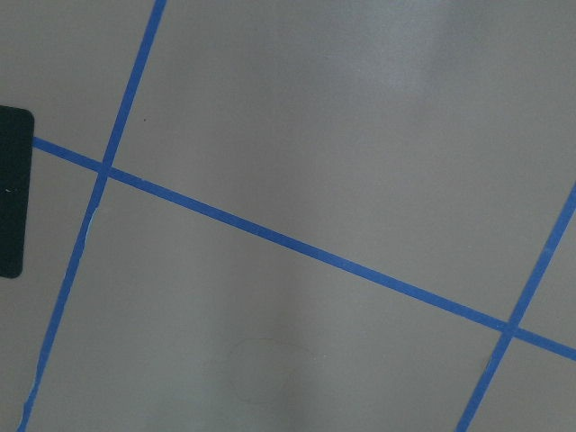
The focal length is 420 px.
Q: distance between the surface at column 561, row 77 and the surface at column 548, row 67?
1.4 centimeters
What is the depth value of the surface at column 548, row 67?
34.7 centimeters
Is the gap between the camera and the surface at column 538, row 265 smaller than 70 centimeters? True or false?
true
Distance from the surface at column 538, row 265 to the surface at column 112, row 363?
41.2 centimeters
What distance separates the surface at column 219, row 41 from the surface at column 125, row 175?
14.9 centimeters
